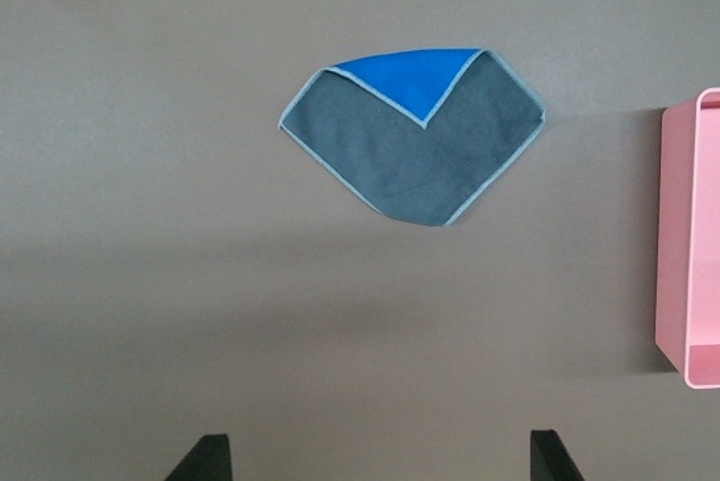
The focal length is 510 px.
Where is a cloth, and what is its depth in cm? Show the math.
Pixel: (417, 127)
Edges: (349, 187), (476, 50)
Span in the image = sqrt((476 - 349)^2 + (187 - 50)^2) = 187 px
True span ≈ 22.2 cm
Distance from the camera = focal length * true span / span in the image = 510 * 22.2 / 187 = 60.5 cm
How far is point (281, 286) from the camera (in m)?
0.661
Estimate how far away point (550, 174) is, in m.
0.620
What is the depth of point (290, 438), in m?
0.701
